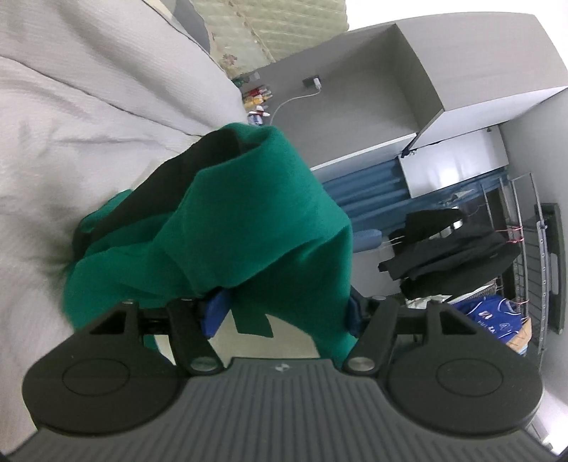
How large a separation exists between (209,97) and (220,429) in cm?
52.0

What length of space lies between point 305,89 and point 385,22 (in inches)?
22.14

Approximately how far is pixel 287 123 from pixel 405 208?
113.1cm

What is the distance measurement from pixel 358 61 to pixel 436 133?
0.582 m

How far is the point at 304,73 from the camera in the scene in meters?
1.126

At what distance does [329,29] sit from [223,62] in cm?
41.0

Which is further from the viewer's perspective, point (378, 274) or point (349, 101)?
point (378, 274)

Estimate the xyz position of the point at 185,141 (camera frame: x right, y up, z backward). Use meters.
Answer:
(-0.191, 0.158, -0.464)

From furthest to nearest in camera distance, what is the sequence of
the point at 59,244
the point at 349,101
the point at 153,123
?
the point at 349,101 > the point at 153,123 > the point at 59,244

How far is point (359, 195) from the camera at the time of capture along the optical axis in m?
2.005

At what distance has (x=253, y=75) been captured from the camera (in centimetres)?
99.9

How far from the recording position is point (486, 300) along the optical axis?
128.9 centimetres

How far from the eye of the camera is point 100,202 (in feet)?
0.802

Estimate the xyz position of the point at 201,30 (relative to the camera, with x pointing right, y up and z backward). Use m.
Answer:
(-0.195, 0.454, -0.473)

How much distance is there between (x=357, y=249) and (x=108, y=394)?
1614 millimetres

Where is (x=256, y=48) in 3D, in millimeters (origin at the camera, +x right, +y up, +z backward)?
(-99, 616, -777)

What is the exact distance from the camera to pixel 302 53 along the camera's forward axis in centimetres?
94.3

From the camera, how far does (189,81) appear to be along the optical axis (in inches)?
15.24

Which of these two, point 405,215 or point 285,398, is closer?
point 285,398

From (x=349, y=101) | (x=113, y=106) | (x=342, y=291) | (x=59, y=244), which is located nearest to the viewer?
(x=342, y=291)

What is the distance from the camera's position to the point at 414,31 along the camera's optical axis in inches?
31.61

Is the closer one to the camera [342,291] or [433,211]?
[342,291]

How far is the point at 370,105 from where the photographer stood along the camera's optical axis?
3.996 feet
